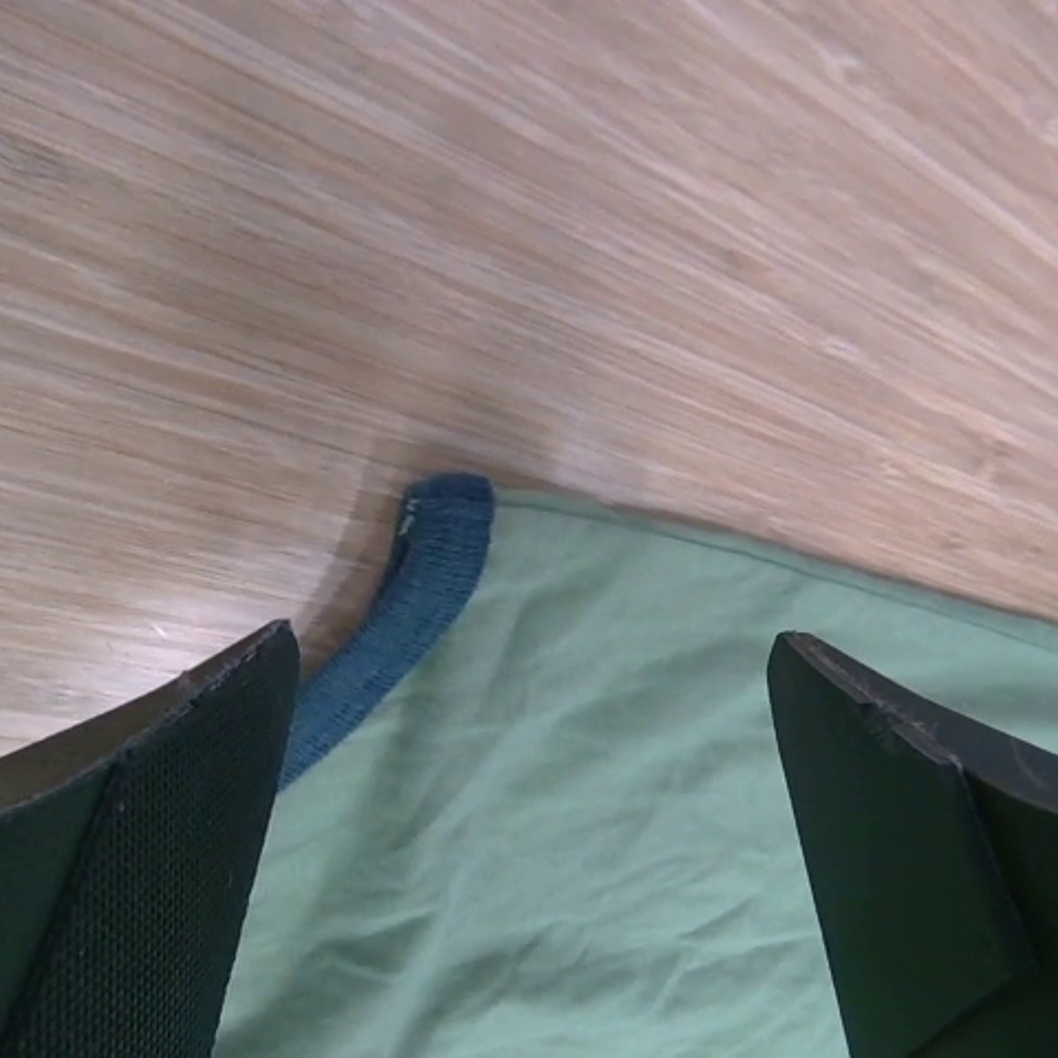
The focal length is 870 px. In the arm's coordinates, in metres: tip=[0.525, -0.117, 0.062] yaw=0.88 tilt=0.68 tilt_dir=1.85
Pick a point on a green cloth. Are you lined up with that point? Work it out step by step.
Green cloth: pixel (545, 860)
Going straight down, the gripper lands at: (473, 573)
Error right in the picture ≈ 0.021 m
Error up in the picture ≈ -0.088 m
Picture right, in the arm's axes = (cos(yaw), sin(yaw)) = (cos(0.88), sin(0.88)) = (0.637, 0.771)
Picture up, in the arm's axes = (-sin(yaw), cos(yaw)) = (-0.771, 0.637)
Move = error right × picture right + error up × picture up = 0.021 × (0.637, 0.771) + (-0.088) × (-0.771, 0.637) = (0.081, -0.040) m
New position = tip + move = (0.525, -0.117) + (0.081, -0.040) = (0.606, -0.157) m
Distance to move = √(0.081² + (-0.040)²) = 0.090 m
Lined up (within 0.02 m)? 0.090 ≥ 0.02, so no
